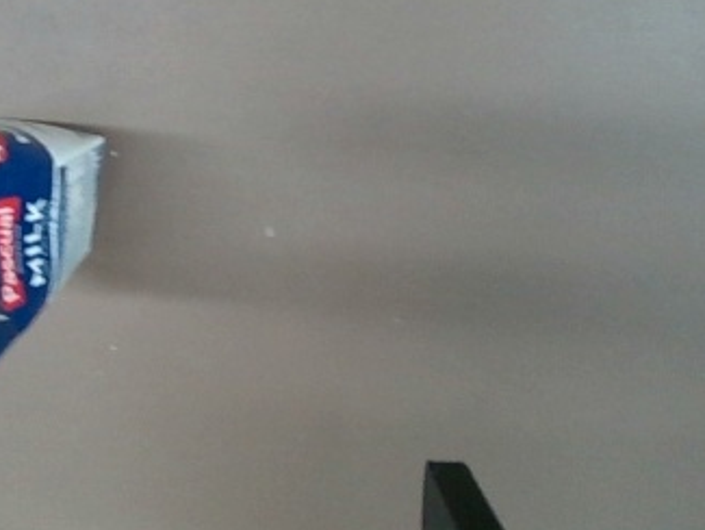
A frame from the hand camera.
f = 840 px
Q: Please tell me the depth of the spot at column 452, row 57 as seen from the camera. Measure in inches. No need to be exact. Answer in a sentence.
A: The spot at column 452, row 57 has a depth from the camera of 19 in.
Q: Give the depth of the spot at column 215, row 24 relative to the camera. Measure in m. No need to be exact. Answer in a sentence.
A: The spot at column 215, row 24 lies at roughly 0.46 m from the camera.
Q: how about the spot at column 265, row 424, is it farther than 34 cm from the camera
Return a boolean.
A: True
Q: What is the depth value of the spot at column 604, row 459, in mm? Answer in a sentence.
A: The camera is separated from the spot at column 604, row 459 by 571 mm.
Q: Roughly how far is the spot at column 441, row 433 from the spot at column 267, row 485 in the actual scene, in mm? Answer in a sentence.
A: Measured point to point, the spot at column 441, row 433 and the spot at column 267, row 485 are 114 mm apart.
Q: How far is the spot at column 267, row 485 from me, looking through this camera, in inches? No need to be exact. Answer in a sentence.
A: Along the camera's viewing axis, the spot at column 267, row 485 is 21 in out.
